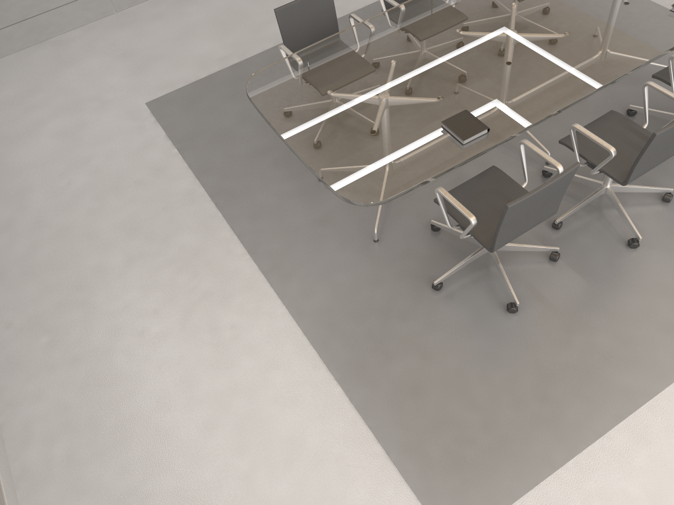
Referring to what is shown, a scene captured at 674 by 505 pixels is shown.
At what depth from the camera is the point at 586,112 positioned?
156 inches

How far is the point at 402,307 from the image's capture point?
10.4 ft

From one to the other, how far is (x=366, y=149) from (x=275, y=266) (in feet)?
3.09

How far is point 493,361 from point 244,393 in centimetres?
126

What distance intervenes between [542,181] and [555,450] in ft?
5.55

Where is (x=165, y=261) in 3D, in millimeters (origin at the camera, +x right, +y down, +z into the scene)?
(-1047, 54, 3566)

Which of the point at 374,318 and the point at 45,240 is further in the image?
the point at 45,240

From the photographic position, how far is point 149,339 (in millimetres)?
3228

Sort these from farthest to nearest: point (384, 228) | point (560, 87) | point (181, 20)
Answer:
point (181, 20) > point (384, 228) > point (560, 87)

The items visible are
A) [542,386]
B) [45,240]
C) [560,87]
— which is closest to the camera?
[542,386]

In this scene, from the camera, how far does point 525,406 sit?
2758 millimetres

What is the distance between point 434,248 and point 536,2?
5.38ft

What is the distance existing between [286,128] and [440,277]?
3.76ft

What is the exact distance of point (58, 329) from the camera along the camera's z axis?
132 inches

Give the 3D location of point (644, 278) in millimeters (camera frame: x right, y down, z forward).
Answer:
(1640, 139, 3111)

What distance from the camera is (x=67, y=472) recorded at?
2.81m

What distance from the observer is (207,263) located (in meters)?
3.52

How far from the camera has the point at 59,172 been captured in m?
4.19

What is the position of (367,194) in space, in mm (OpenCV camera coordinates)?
(143, -269, 2723)

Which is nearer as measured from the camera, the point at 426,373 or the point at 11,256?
the point at 426,373

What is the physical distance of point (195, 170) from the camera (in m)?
4.04

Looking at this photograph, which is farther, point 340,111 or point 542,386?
point 340,111

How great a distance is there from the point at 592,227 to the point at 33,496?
3.23 meters
